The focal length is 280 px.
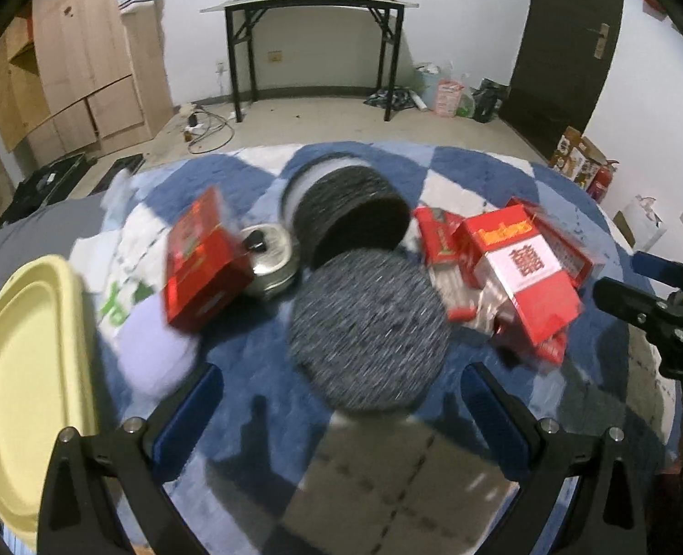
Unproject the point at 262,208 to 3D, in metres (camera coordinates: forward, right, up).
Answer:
(0.220, -0.064, 0.057)

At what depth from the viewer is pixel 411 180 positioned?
24.4cm

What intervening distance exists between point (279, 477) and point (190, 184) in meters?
0.254

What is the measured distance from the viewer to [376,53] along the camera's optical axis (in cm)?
135.3

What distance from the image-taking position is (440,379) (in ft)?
0.507

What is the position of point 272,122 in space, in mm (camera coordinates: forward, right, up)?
(1322, -369, 831)

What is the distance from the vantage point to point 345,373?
4.21 inches

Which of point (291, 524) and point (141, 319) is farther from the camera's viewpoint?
point (141, 319)

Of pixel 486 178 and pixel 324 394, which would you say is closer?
pixel 324 394

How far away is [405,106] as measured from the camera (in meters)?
1.502

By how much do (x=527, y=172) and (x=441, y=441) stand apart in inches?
12.09

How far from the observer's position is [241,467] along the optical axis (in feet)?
0.417

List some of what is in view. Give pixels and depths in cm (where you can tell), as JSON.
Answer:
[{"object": "yellow tray", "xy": [28, 377]}, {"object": "blue-and-white checked blanket", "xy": [234, 350], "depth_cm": 16.1}, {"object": "red box", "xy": [204, 263], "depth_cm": 13.1}, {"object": "white side band", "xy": [311, 179]}, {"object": "round dark grey disc", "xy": [368, 331], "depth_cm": 11.0}, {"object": "round metal tin", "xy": [268, 258], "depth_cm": 16.1}]

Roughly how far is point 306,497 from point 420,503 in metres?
0.064

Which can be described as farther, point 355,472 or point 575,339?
point 575,339

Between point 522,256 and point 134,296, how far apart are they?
250 mm

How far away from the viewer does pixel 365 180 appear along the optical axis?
14.5 cm

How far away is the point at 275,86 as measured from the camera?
150.4 cm
